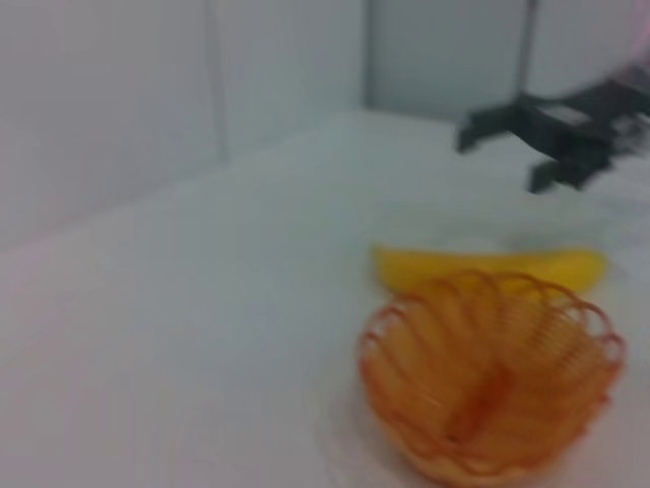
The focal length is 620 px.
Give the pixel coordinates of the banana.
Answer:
[488, 268]

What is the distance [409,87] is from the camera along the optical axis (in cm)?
98.5

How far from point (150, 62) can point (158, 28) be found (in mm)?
34

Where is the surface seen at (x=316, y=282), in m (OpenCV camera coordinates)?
(-0.001, 0.028, 0.492)

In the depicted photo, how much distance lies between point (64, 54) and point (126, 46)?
0.068 m

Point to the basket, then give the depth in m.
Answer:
[488, 392], 0.359 m

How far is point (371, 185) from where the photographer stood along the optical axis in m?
0.695

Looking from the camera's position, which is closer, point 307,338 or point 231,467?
point 231,467

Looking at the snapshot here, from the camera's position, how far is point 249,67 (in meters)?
0.754

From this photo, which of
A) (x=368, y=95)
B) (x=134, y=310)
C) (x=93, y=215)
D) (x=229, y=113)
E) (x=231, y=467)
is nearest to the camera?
(x=231, y=467)

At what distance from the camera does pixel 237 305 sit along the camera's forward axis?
1.504 ft

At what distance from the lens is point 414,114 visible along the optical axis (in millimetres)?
995

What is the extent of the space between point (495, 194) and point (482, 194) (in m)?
0.013

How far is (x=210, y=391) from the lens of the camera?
370 millimetres

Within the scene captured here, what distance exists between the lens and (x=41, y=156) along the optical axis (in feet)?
1.784

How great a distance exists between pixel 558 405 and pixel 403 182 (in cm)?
40.0

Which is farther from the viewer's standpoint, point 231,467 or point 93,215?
point 93,215

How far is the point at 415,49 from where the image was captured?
3.137ft

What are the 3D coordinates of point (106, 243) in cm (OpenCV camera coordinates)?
(-18.8, -0.3, 55.2)
